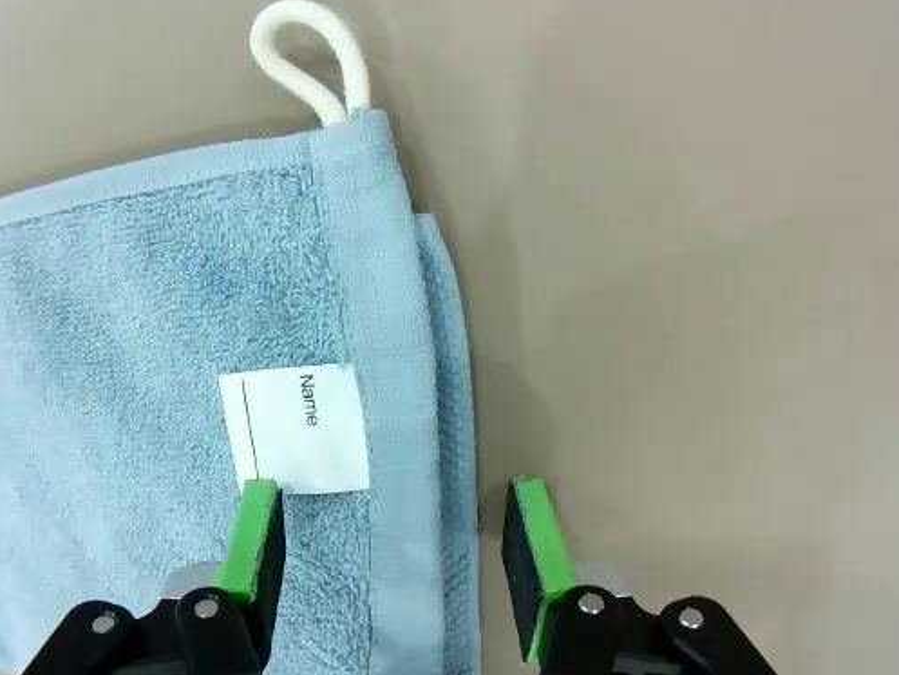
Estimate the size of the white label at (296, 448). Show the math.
True span: about 3.2 cm
Edge pixels: (287, 367), (301, 493)
Span in the image = sqrt((301 - 287)^2 + (493 - 367)^2) = 127 px
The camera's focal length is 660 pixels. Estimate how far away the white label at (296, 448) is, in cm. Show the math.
Depth = focal length * true span / span in the image = 660 * 3.2 / 127 = 16.6 cm
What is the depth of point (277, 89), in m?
0.14
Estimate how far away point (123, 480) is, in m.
0.18
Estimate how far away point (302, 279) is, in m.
0.15
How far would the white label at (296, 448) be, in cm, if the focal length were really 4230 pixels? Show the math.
Depth = focal length * true span / span in the image = 4230 * 3.2 / 127 = 106.6 cm
